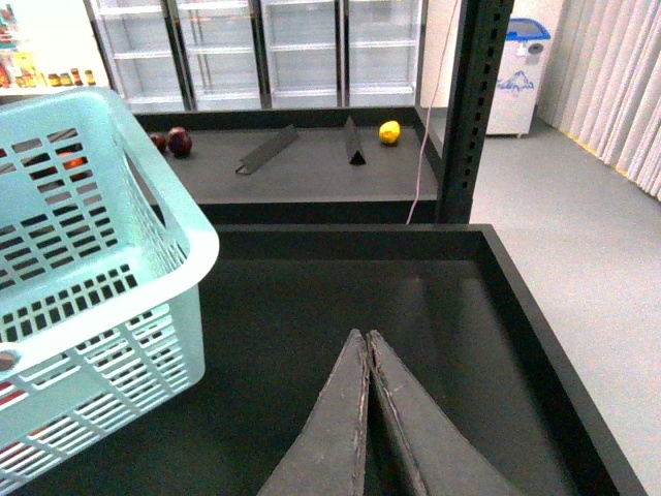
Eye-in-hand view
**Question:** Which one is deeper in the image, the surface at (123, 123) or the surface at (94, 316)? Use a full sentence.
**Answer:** Depth comparison of the surface at (94, 316) and the surface at (123, 123): the farther is the surface at (123, 123).

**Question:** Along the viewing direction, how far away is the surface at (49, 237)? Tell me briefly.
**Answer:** The depth of the surface at (49, 237) is 0.434 m.

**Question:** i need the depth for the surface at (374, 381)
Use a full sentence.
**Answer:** In this image, the depth of the surface at (374, 381) is roughly 0.082 m.

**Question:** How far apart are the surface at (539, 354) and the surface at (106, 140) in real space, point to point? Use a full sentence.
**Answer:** Between the surface at (539, 354) and the surface at (106, 140), the distance is 0.566 m.

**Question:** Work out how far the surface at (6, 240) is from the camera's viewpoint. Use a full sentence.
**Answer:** From the lens, the surface at (6, 240) is about 0.418 m away.

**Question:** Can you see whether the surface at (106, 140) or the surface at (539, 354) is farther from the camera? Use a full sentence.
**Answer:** Comparing how far the surface at (106, 140) and the surface at (539, 354) are from the camera, the farther is the surface at (539, 354).

